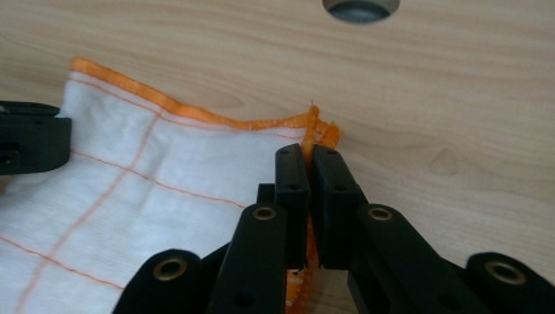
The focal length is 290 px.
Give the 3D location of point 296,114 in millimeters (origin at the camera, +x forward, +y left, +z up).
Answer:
(152, -10, 22)

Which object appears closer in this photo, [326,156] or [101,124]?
[326,156]

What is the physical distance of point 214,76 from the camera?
0.171 meters

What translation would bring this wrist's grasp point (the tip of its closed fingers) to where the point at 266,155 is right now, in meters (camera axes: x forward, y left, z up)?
(0.006, 0.013, 0.007)

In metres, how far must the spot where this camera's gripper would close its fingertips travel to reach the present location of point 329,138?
0.031

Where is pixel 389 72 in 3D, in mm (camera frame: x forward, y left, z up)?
(159, -63, 47)

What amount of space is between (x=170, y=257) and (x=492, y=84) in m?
0.174

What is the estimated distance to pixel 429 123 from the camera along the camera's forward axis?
14.2 cm

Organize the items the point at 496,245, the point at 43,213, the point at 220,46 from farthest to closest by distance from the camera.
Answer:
the point at 220,46
the point at 43,213
the point at 496,245

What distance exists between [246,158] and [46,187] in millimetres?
103

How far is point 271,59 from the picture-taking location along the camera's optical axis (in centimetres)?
17.3

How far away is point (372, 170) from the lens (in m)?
0.133

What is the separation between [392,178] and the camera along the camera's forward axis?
0.427 feet

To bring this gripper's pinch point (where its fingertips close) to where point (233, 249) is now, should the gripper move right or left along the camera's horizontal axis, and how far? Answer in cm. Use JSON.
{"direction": "left", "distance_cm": 1.8}

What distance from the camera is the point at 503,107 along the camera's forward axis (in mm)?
142

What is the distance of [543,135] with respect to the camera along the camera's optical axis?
0.436 feet

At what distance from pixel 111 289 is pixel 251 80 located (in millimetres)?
122

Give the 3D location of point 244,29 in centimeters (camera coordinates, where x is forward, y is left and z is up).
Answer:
(18.8, 2.2, 8.4)

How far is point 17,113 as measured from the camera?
0.098 meters

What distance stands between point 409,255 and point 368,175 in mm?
79

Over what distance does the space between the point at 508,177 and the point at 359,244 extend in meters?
0.101

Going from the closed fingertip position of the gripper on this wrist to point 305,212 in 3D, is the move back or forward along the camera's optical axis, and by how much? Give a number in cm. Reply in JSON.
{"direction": "back", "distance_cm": 3.8}

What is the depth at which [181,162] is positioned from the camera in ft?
0.423

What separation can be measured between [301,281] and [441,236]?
63mm

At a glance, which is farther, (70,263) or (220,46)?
(220,46)

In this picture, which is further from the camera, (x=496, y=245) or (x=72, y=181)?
(x=72, y=181)

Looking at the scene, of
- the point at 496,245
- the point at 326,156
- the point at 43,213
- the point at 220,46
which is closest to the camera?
the point at 326,156
